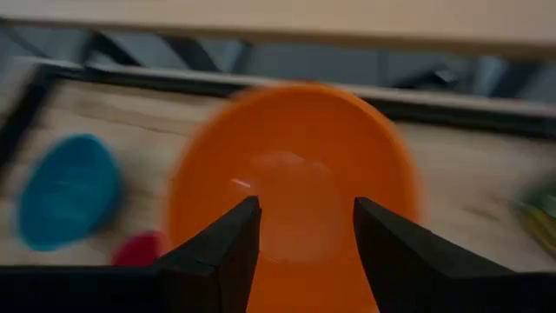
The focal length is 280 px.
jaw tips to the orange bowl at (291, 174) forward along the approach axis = 8 inches
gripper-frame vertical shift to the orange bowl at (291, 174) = down by 3 inches
